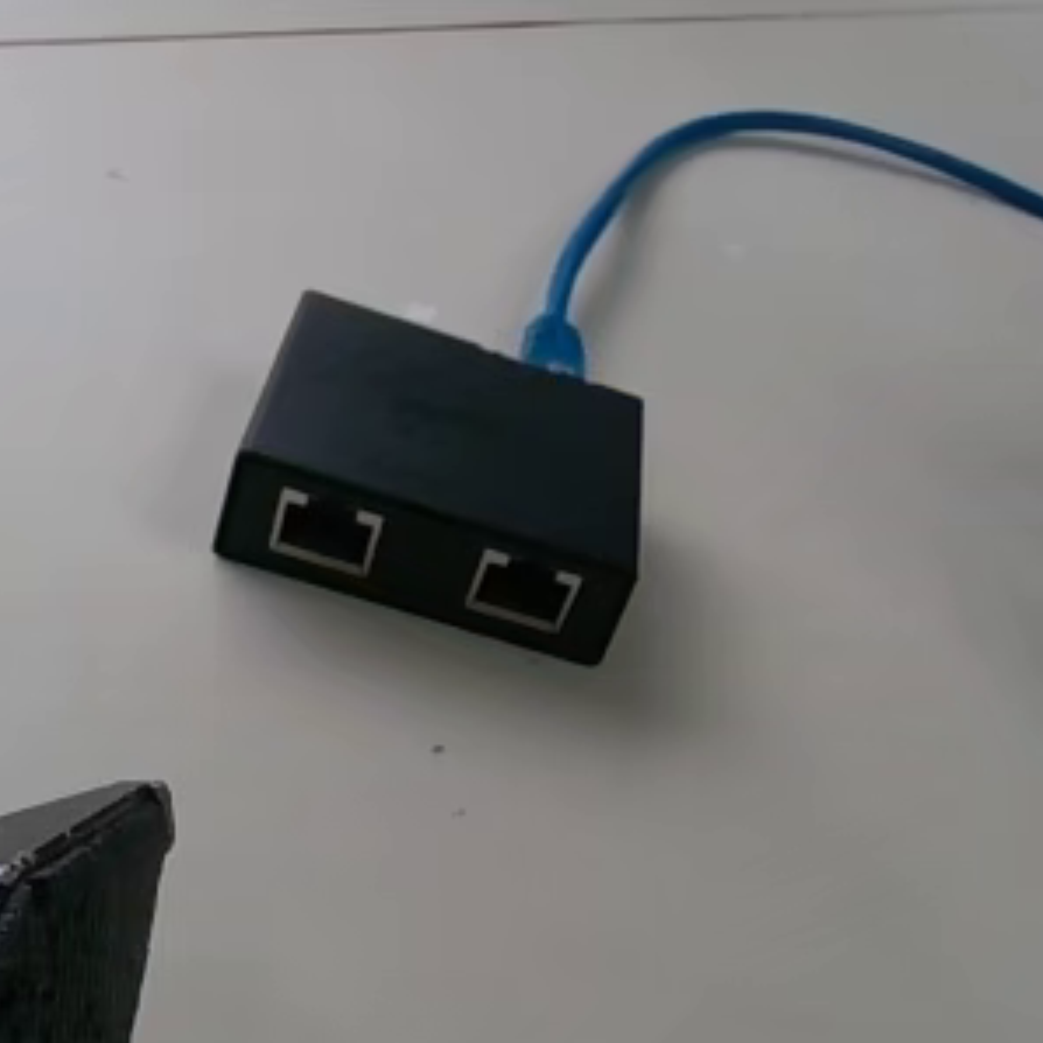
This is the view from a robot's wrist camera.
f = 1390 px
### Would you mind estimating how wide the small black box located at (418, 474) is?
5.5 cm

